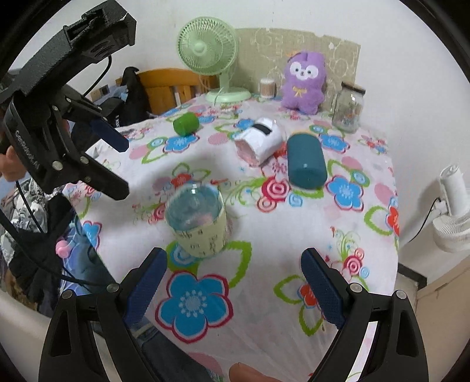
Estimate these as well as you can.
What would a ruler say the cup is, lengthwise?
8.7cm.
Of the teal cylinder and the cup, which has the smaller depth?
The cup.
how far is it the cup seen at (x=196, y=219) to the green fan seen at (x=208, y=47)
52.3cm.
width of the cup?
5.8cm.
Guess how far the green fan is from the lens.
39.1cm.
